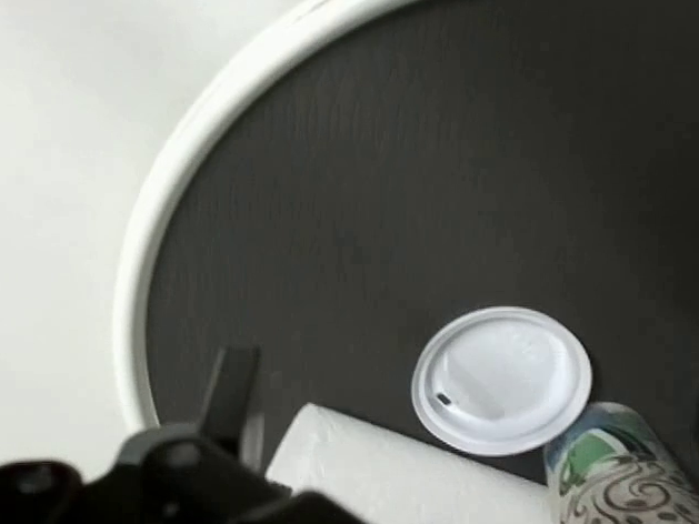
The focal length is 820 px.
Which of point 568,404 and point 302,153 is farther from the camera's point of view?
point 568,404

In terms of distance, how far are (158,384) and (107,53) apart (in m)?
0.179

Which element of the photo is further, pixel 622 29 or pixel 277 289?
pixel 277 289

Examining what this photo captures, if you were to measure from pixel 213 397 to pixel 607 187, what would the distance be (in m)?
0.301

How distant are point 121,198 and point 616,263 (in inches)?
9.95

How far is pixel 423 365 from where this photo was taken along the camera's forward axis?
425 millimetres

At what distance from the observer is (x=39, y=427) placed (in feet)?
1.597

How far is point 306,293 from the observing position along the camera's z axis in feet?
1.379

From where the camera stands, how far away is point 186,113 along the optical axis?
1.279ft

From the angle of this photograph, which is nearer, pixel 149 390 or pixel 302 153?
pixel 302 153

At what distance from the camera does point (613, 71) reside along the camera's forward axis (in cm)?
36.8

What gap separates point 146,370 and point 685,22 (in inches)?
12.41

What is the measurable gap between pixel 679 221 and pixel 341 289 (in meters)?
0.167

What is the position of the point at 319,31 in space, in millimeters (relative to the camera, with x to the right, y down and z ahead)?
(-13, -100, 358)

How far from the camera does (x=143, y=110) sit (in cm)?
40.0

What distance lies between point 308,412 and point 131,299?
111 mm

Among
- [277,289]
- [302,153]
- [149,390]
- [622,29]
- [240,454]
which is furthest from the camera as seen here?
[149,390]

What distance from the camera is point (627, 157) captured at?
1.265ft

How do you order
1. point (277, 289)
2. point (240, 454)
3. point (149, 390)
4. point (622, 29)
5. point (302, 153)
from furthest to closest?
point (149, 390)
point (277, 289)
point (302, 153)
point (622, 29)
point (240, 454)

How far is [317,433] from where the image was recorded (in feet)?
1.386

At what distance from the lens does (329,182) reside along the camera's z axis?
39.5 centimetres

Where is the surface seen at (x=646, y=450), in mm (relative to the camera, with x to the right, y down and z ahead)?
(147, 94, 407)

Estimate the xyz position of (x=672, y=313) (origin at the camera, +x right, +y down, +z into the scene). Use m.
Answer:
(0.165, 0.027, 0.423)
